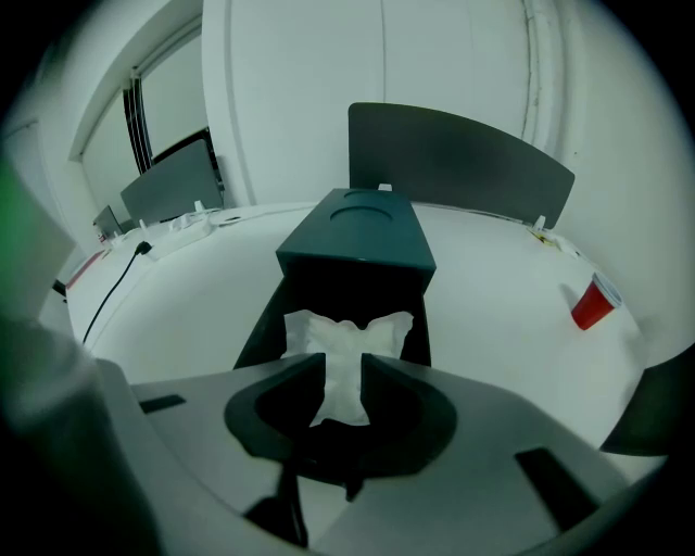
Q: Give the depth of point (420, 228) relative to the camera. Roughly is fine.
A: 192 millimetres.
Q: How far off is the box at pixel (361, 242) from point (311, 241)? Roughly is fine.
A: 53 millimetres.
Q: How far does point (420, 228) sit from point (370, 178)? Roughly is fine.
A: 285 millimetres.
